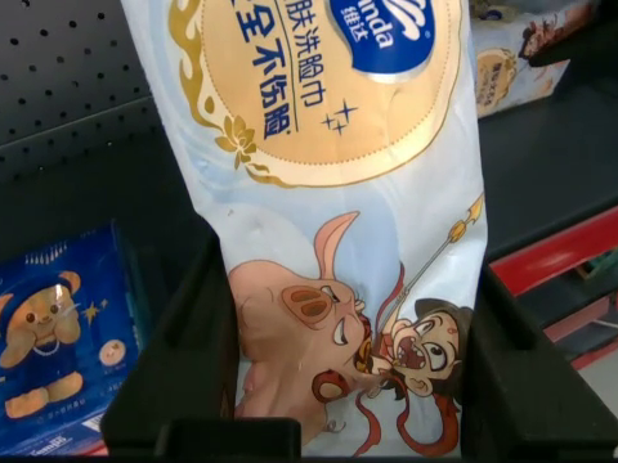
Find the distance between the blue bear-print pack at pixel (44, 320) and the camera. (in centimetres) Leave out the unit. 27.9
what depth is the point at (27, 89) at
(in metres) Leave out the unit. 0.390
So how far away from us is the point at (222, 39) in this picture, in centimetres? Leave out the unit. 8.7
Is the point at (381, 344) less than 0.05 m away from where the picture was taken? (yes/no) No.
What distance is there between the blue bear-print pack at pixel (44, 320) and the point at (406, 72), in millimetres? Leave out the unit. 291
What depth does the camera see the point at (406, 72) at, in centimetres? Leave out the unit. 8.8
